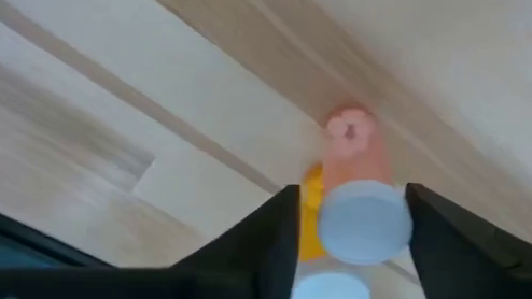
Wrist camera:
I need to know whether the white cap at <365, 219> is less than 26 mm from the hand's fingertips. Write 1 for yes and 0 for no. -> 1
